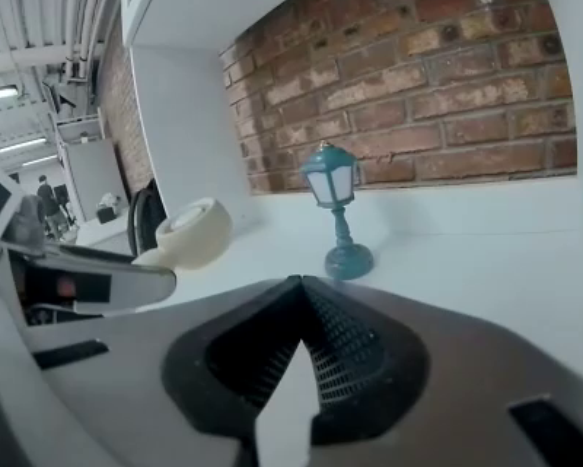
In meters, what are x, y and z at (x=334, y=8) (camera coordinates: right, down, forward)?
(0.092, -0.473, 0.308)

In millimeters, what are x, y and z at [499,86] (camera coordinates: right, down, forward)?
(357, -221, 228)

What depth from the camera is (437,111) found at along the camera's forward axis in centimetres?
31.5

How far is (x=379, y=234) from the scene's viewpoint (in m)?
0.41

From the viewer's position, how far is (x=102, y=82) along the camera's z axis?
75.19 inches

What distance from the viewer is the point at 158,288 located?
0.519 ft

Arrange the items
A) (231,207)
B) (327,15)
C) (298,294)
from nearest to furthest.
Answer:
(298,294)
(327,15)
(231,207)

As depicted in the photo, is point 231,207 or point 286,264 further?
point 231,207

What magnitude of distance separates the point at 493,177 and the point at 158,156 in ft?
2.27

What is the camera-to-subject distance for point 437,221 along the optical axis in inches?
13.26

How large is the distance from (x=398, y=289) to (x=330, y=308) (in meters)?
0.23

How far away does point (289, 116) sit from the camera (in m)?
0.52

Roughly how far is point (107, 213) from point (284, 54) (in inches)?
69.01

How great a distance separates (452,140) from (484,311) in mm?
301

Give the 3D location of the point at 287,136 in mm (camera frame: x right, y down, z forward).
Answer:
(-11, -260, 555)

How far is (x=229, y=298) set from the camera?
0.09 m

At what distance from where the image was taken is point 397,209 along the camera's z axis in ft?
1.23

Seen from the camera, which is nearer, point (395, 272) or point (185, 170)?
point (395, 272)

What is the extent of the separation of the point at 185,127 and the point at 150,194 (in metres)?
0.51

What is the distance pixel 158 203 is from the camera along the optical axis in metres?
0.85

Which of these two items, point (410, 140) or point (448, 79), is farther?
point (410, 140)

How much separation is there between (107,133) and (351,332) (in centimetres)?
369.6

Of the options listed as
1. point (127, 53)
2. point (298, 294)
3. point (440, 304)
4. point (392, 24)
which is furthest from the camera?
point (127, 53)
